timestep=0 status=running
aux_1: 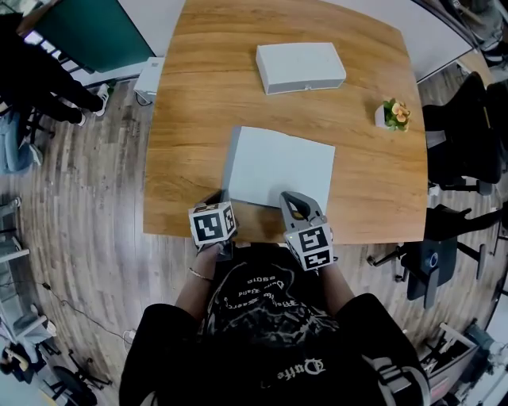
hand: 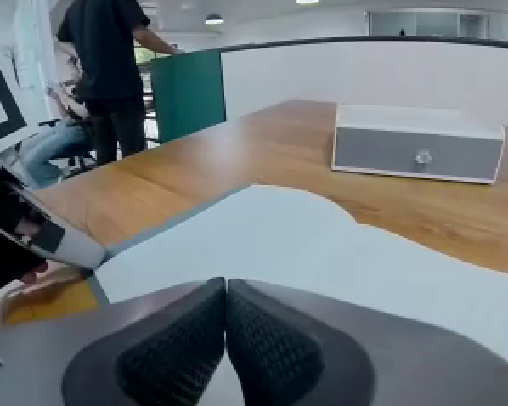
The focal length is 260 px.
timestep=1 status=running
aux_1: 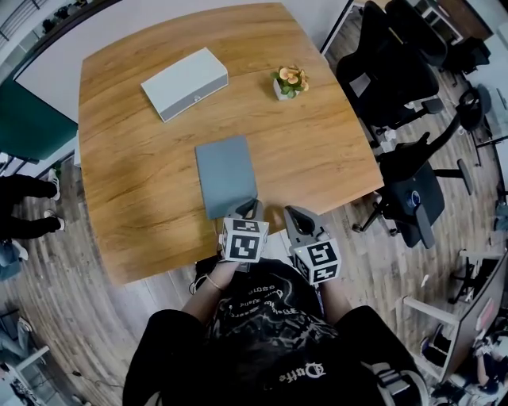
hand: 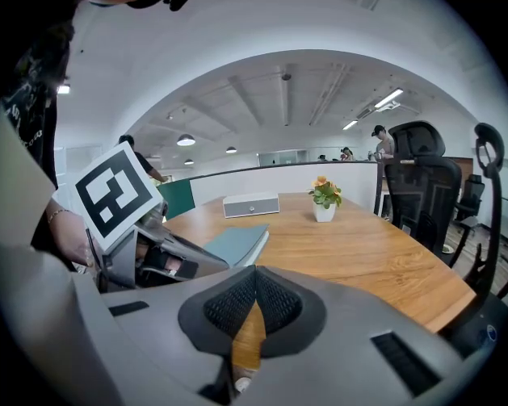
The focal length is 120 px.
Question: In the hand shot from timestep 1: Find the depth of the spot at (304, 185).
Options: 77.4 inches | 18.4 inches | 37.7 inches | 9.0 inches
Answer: 37.7 inches

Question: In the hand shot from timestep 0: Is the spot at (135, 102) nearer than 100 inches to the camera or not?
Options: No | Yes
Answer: Yes

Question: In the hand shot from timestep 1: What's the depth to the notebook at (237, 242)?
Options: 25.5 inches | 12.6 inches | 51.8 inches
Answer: 12.6 inches

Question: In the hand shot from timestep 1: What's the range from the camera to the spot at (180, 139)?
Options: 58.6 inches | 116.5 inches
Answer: 116.5 inches

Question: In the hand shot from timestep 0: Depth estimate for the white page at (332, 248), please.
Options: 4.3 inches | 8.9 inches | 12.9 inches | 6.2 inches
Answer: 8.9 inches

